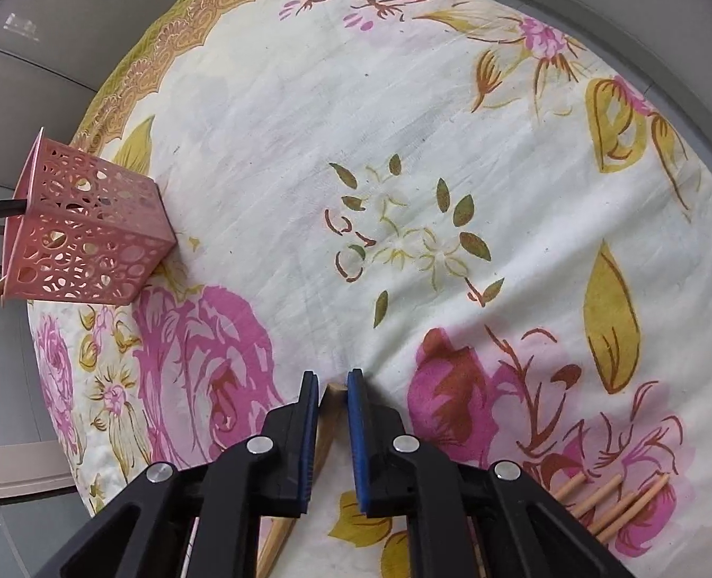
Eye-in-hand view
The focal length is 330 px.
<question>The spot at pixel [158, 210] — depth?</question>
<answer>The depth of the spot at pixel [158, 210] is 18.0 centimeters.</answer>
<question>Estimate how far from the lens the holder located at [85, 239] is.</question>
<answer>The range from the camera to the holder located at [85, 239] is 12.5 centimeters.</answer>
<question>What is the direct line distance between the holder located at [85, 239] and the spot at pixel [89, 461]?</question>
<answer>Between the holder located at [85, 239] and the spot at pixel [89, 461], the distance is 25.1 centimeters.</answer>
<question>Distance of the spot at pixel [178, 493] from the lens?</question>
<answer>From the viewpoint of this photo, the spot at pixel [178, 493] is 5.7 centimeters away.</answer>
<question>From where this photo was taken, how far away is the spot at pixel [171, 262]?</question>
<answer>Seen from the camera, the spot at pixel [171, 262] lies at a depth of 17.8 centimeters.</answer>
